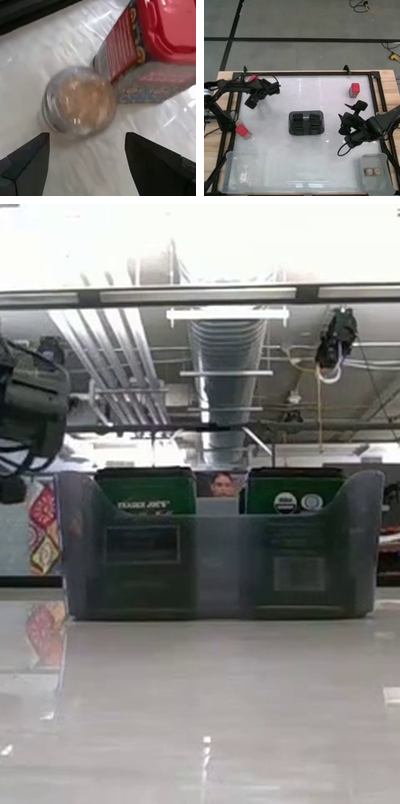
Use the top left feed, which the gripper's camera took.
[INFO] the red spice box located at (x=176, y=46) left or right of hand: Right.
